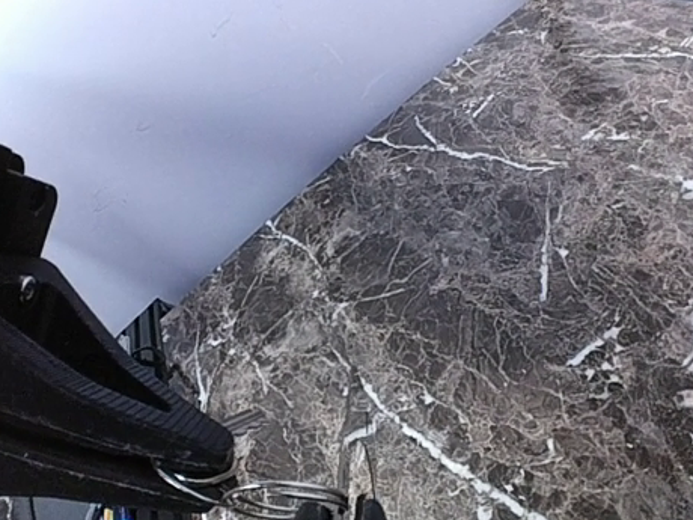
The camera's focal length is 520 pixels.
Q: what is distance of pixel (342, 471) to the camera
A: about 0.33 metres
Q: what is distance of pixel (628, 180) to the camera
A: about 0.35 metres
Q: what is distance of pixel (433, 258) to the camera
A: about 0.42 metres
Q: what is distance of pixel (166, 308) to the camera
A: about 0.67 metres
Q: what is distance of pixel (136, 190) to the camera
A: about 0.60 metres
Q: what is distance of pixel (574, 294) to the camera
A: about 0.32 metres
